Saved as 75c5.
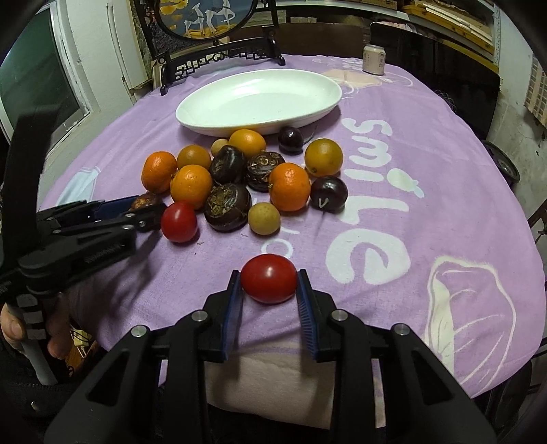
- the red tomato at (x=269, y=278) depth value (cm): 10
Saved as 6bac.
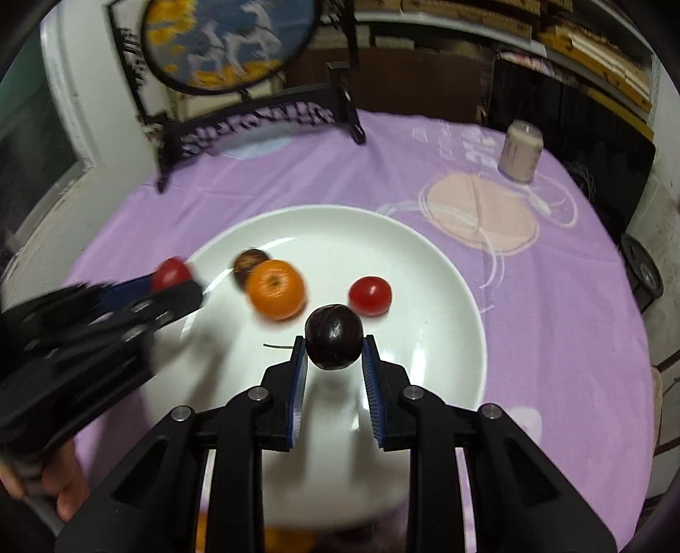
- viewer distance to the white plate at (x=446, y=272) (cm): 19
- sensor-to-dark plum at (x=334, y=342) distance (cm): 11
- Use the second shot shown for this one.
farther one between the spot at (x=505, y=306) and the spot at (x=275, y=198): spot at (x=275, y=198)
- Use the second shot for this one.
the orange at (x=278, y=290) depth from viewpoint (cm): 18
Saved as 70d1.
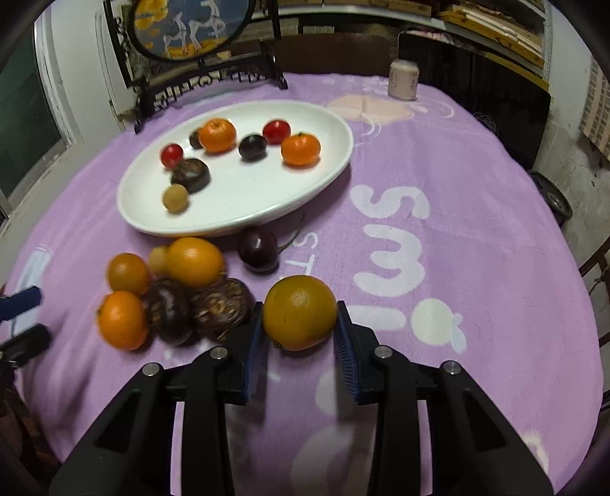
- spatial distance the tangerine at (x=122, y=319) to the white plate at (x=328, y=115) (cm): 28
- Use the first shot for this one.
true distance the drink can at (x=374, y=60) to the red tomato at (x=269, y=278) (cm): 62
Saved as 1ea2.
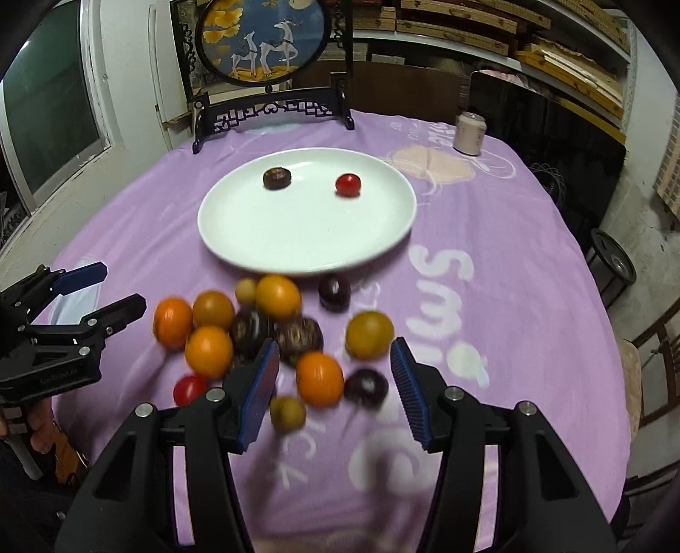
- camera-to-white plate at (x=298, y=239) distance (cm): 28
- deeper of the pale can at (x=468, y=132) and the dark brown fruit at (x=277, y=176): pale can
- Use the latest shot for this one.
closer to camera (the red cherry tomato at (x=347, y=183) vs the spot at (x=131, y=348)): spot at (x=131, y=348)
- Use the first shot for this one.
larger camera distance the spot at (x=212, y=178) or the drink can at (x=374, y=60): drink can at (x=374, y=60)
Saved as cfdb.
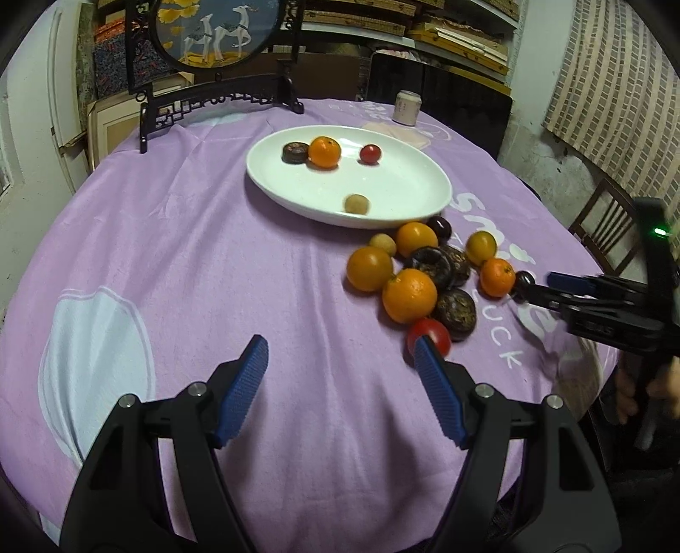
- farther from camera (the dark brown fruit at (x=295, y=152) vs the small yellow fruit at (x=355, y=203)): dark brown fruit
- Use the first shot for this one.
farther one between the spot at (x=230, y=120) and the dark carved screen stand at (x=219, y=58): dark carved screen stand at (x=219, y=58)
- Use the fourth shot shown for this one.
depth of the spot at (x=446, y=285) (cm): 24
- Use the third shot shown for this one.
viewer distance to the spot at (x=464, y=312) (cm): 13
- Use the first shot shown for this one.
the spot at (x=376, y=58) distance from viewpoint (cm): 38
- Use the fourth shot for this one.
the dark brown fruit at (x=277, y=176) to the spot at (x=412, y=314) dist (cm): 25
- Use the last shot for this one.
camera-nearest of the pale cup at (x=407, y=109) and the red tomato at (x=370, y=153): red tomato
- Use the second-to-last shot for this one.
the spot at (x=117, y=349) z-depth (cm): 18
